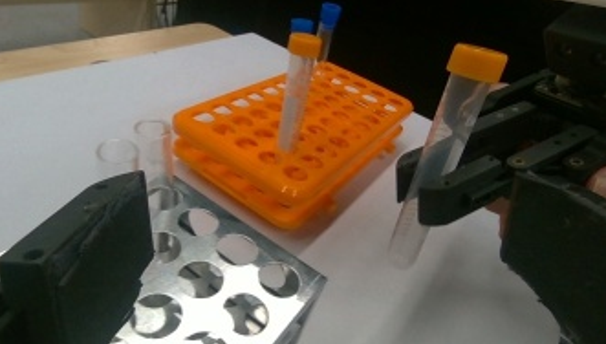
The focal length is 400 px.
From the viewpoint, the spot at pixel 346,211 is farther than the spot at pixel 271,165 by approximately 6.2 centimetres.
The spot at pixel 205,19 appears at a camera distance of 142.7 centimetres.
The spot at pixel 541,308 and the spot at pixel 346,211 sit about 16.3 centimetres from each other.
The camera's distance to the spot at pixel 447,194 comes out to 17.6 centimetres.
Of the spot at pixel 500,44 and the spot at pixel 277,257, the one sitting further away is the spot at pixel 500,44.
From the viewpoint of this photo, the spot at pixel 541,308 is 30.5 centimetres away.
